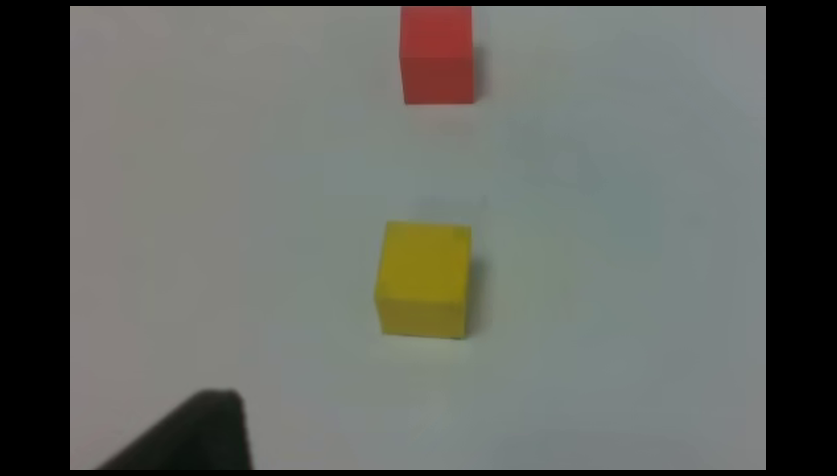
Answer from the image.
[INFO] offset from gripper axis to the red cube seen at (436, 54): left 0.035 meters and up 0.009 meters
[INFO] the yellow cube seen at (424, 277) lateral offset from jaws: left 0.036 meters
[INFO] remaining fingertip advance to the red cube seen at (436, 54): 0.345 meters
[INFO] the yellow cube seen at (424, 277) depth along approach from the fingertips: 0.207 meters
